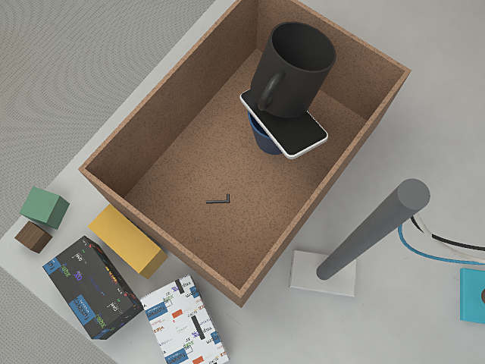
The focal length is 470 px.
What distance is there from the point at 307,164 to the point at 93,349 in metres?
1.137

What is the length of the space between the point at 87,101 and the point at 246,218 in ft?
4.296

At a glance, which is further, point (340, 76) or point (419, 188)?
point (340, 76)

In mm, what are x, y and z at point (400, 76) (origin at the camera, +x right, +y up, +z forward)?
(220, 146, 660)

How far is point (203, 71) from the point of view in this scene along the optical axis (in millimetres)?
722

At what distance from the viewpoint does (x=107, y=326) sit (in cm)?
63.2

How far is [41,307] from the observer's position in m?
1.600

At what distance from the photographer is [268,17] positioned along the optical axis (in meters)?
0.751

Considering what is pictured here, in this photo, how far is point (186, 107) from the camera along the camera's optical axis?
0.748 metres

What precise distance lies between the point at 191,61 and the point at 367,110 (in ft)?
0.994

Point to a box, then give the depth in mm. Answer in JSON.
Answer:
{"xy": [184, 324], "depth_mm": 640}

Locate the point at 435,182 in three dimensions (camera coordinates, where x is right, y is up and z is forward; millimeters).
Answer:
(314, -1, 772)

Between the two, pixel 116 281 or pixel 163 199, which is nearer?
pixel 116 281

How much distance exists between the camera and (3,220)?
66.81 inches

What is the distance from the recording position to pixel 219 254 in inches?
28.80

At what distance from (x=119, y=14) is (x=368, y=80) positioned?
1550 millimetres

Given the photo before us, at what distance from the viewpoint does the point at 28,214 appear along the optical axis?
0.709 metres

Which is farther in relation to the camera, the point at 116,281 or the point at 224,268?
the point at 224,268
